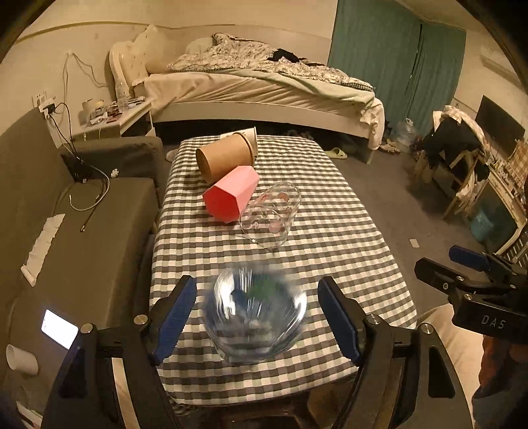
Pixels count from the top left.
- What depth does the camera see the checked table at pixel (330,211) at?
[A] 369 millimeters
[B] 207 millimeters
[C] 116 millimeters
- A
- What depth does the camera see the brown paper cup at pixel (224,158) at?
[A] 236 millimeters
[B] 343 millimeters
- B
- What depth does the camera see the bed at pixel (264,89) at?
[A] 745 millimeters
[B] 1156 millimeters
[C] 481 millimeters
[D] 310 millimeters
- B
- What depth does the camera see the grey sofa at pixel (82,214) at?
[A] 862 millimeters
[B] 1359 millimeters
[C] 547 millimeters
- C
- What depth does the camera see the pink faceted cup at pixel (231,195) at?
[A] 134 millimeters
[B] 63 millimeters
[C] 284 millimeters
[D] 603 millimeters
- C
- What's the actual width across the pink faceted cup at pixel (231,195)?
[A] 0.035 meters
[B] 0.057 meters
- B
